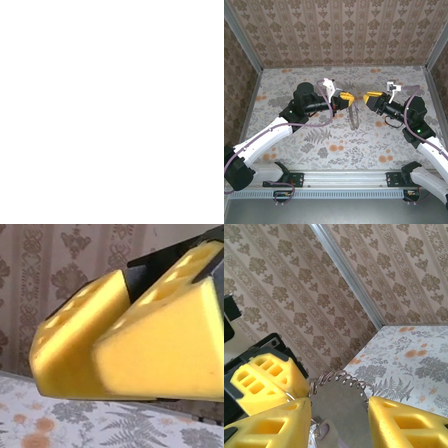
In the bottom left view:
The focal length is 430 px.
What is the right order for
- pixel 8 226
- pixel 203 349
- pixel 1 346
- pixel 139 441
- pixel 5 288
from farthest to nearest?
1. pixel 1 346
2. pixel 5 288
3. pixel 8 226
4. pixel 139 441
5. pixel 203 349

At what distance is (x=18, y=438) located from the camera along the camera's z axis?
59.3 cm

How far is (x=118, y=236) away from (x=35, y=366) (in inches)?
21.13

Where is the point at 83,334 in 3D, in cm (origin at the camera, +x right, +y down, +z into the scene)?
(-1.1, 0.0, 15.9)

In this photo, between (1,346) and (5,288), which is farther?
(1,346)

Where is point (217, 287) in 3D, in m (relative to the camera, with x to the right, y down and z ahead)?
(0.028, -0.013, 0.119)

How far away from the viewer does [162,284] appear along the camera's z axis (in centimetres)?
13.6

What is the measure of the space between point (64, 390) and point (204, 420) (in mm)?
607

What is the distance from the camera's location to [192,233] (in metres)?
0.196

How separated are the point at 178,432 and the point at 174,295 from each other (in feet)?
1.869

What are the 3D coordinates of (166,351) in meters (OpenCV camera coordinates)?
(0.015, 0.004, 0.118)

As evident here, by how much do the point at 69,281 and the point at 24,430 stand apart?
9.95 inches

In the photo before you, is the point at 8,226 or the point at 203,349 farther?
the point at 8,226

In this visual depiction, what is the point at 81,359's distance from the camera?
157 mm

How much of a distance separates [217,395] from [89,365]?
0.055 meters

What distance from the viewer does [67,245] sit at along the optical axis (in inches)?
26.49

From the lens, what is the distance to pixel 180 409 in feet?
2.494

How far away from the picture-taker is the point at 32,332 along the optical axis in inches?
29.91

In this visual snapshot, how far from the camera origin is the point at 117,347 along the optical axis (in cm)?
11.9

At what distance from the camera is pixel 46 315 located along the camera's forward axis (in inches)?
29.05

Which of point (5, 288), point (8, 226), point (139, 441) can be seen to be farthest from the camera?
point (5, 288)

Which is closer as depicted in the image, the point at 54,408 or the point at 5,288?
the point at 54,408

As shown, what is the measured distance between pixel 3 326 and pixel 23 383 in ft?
0.395
